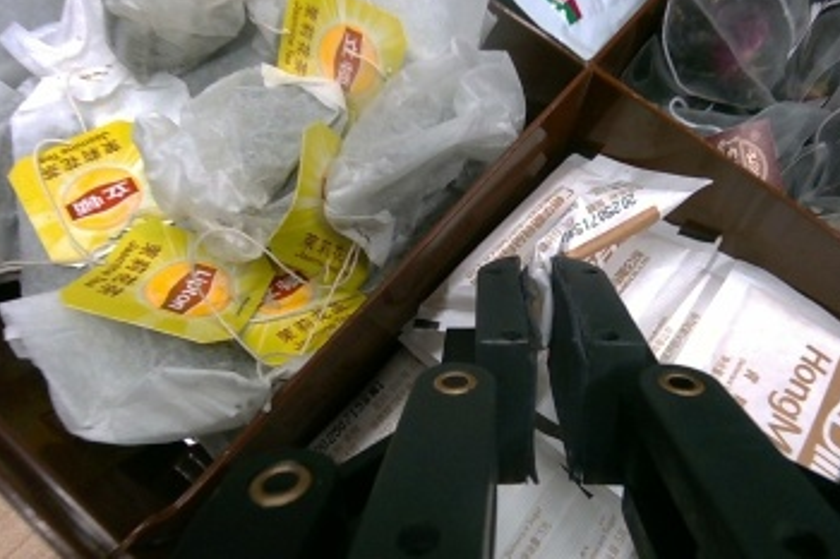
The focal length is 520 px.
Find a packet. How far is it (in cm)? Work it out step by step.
Position in the image: (162, 289)
Opposite edges: (106, 260), (250, 314)
Size in pixels = √((250 - 106)² + (314 - 260)²) = 154 px
Real size ≈ 3.1 cm
Distance from the camera = focal length × real size / size in pixels = 520 × 3.1 / 154 = 10.5 cm
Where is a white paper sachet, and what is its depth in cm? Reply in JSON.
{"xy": [836, 399], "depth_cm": 11.1}
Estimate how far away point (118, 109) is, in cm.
12.5
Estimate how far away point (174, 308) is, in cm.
10.2
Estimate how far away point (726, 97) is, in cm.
13.8
